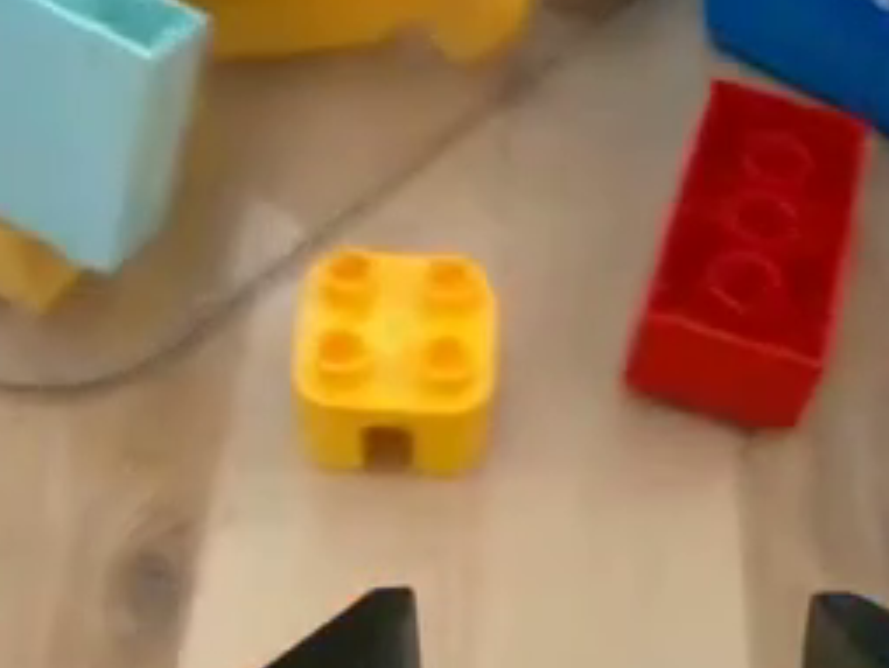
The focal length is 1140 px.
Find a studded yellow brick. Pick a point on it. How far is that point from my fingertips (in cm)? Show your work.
Where the fingertips would meet: at (626, 650), depth ~ 11.0 cm
Studded yellow brick: at (400, 354), depth ~ 18.0 cm
Ahead = object depth - fingertip depth = 18.0 - 11.0 = 7.0 cm
Right of the fingertips ~ -2.9 cm
Down from the fingertips ~ -3.4 cm
Total distance = sqrt(ahead**2 + right**2 + down**2) = sqrt(7.0**2 + (-2.9)**2 + (-3.4)**2) = 8.3 cm
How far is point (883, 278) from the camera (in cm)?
22.7
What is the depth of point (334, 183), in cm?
22.5
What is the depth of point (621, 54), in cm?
25.6
